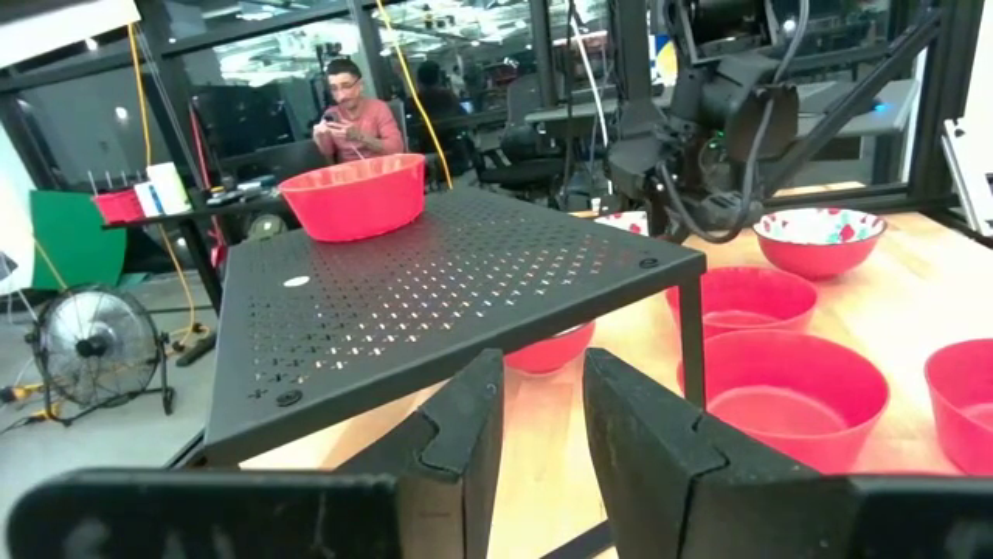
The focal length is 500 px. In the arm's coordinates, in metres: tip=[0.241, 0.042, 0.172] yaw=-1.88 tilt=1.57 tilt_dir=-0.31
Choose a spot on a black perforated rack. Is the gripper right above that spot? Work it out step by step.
Black perforated rack: pixel (436, 295)
Where the gripper would land: (566, 508)
Error right in the image ≈ -0.049 m
Error up in the image ≈ 0.148 m
Image right, in the arm's axes = (cos(yaw), sin(yaw)) = (cos(-1.88), sin(-1.88)) = (-0.304, -0.953)
Image up, in the arm's axes = (-sin(yaw), cos(yaw)) = (0.953, -0.304)
Move = error right * image right + error up * image up = -0.049 * (-0.304, -0.953) + 0.148 * (0.953, -0.304) = (0.156, 0.002) m
Goal = tip + move = (0.241, 0.042) + (0.156, 0.002) = (0.397, 0.044) m
Distance to move = sqrt(0.156^2 + 0.002^2) = 0.156 m
Lined up (within 0.02 m)? 0.156 >= 0.02, so no
